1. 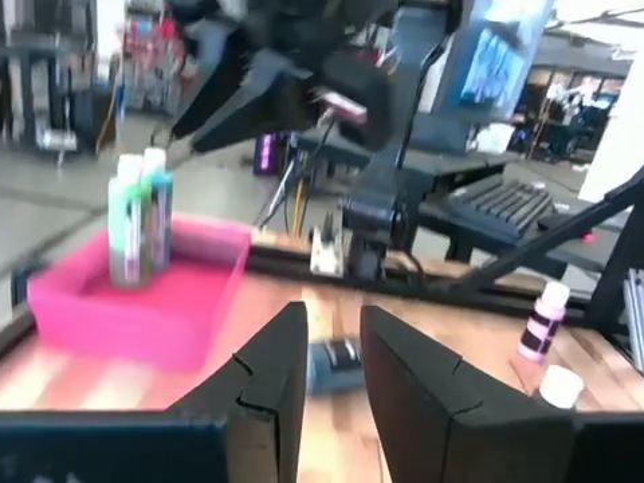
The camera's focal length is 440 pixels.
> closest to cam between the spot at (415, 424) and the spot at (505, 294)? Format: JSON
{"result": "spot at (415, 424)"}
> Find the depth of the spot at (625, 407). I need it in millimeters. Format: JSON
{"result_mm": 512}
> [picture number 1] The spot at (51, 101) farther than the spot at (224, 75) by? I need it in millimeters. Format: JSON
{"result_mm": 3316}
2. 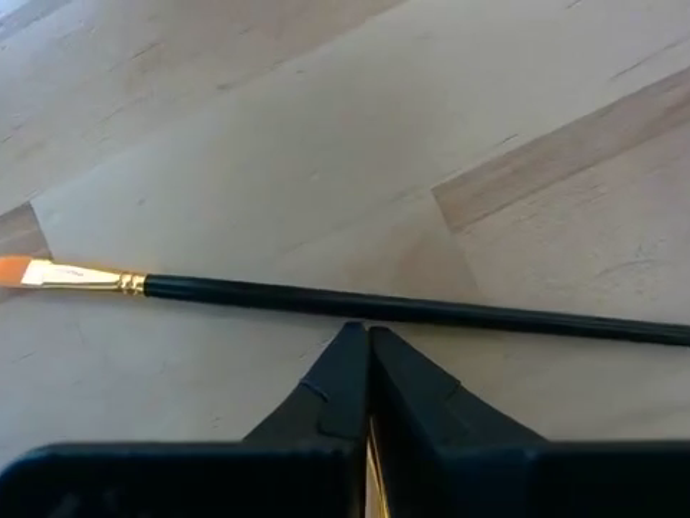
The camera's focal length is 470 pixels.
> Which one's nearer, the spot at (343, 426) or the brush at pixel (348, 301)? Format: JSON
{"result": "spot at (343, 426)"}
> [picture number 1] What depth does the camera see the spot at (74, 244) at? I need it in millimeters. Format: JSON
{"result_mm": 2338}
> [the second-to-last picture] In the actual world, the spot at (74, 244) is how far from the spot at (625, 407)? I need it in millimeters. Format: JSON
{"result_mm": 2523}
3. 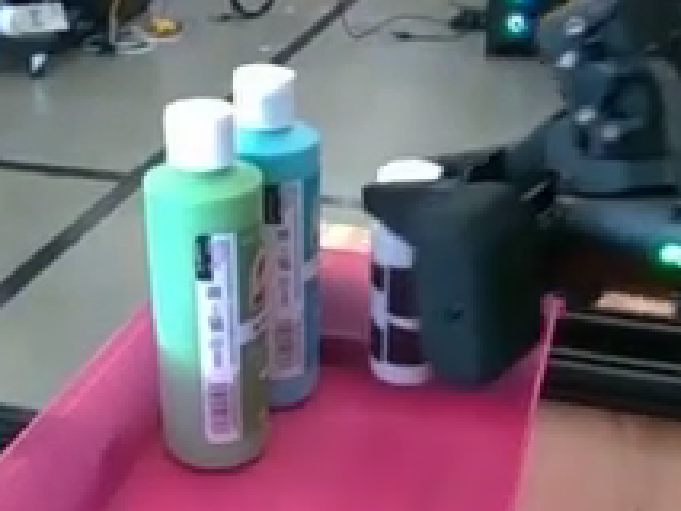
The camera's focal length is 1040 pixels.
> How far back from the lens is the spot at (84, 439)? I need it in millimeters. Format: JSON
{"result_mm": 423}
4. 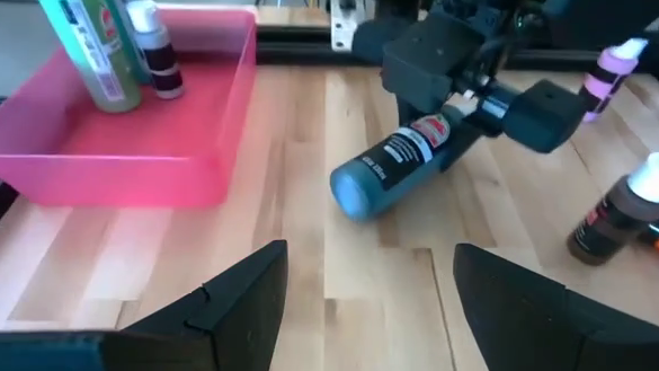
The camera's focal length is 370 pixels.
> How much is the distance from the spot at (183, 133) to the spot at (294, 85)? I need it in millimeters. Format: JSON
{"result_mm": 146}
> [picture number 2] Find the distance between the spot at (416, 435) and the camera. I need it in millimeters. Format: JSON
{"result_mm": 66}
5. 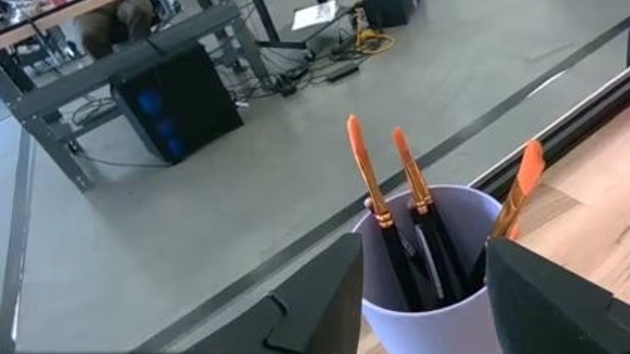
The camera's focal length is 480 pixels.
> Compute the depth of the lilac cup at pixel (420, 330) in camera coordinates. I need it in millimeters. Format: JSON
{"result_mm": 188}
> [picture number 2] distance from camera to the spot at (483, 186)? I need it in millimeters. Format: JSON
{"result_mm": 110}
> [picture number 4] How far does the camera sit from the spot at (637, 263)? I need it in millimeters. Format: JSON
{"result_mm": 291}
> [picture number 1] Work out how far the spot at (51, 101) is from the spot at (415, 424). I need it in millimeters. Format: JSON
{"result_mm": 4427}
